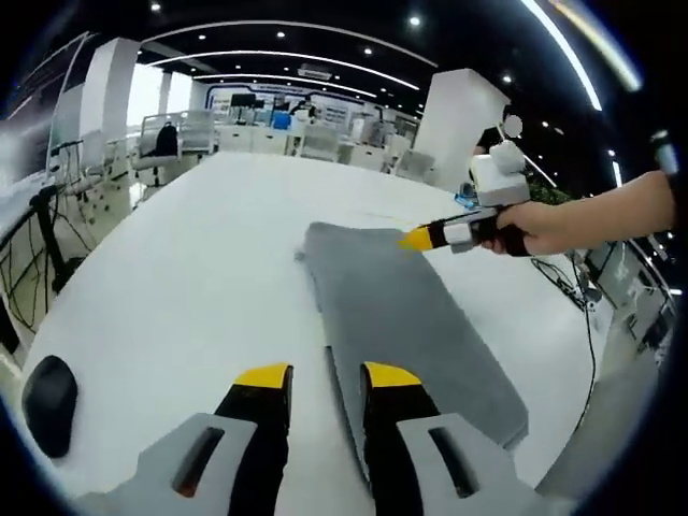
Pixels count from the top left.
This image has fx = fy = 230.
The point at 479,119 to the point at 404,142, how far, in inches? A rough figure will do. 51
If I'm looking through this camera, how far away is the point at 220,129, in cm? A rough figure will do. 207
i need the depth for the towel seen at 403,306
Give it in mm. 263
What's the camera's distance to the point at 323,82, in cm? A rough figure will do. 453
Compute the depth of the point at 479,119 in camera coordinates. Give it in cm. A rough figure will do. 236
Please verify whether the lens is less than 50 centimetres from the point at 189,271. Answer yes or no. Yes.
